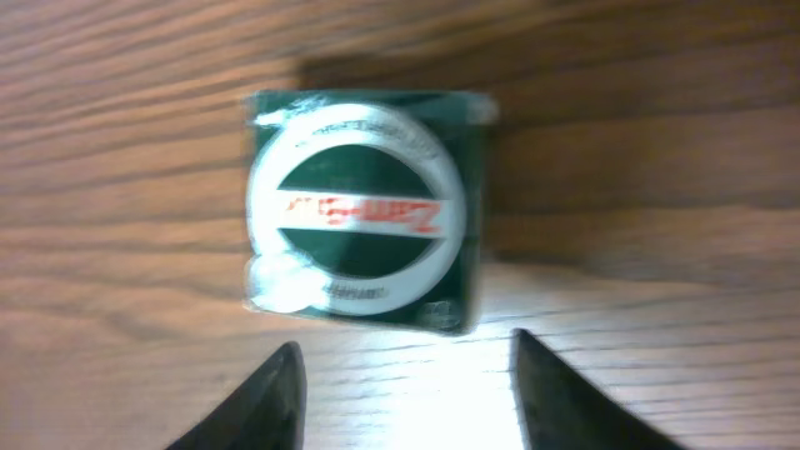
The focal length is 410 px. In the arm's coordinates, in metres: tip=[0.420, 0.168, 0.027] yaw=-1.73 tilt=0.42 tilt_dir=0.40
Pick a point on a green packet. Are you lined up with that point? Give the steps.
Green packet: at (365, 186)
Where the gripper would land: (423, 323)
Error right in the picture ≈ -0.010 m
Error up in the picture ≈ 0.043 m
Picture right, in the arm's axes = (cos(yaw), sin(yaw)) = (cos(-1.73), sin(-1.73)) = (-0.159, -0.987)
Picture up, in the arm's axes = (-sin(yaw), cos(yaw)) = (0.987, -0.159)
Move = error right * picture right + error up * picture up = -0.010 * (-0.159, -0.987) + 0.043 * (0.987, -0.159) = (0.044, 0.003) m
Goal = tip + move = (0.420, 0.168) + (0.044, 0.003) = (0.464, 0.171) m
Distance to move = sqrt(0.044^2 + 0.003^2) = 0.044 m
Lined up (within 0.02 m)? 0.044 >= 0.02, so no
